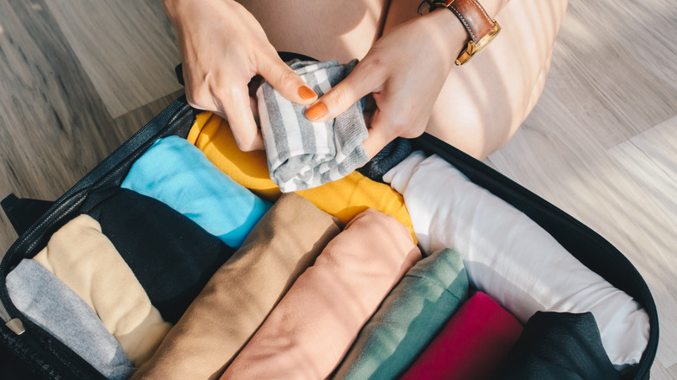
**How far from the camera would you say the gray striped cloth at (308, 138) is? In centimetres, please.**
49 cm

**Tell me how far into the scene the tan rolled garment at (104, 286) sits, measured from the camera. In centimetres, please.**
50 cm

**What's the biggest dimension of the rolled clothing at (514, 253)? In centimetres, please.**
28 cm

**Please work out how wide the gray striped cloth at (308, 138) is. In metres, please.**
0.09 m

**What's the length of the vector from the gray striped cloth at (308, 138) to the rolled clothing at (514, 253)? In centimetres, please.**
21 cm

